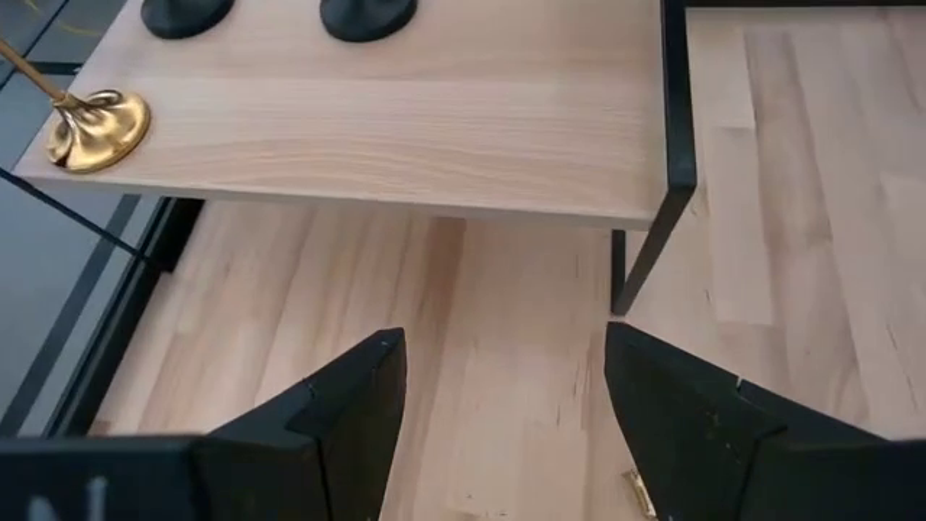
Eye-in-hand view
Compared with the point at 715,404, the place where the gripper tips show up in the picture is higher.
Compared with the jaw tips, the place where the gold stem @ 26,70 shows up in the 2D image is higher.
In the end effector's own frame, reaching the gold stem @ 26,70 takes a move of 10.1 in left, 2.7 in up and 7.2 in forward.
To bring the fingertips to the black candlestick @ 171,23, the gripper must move 8.9 in left, 4.1 in up and 10.9 in forward.
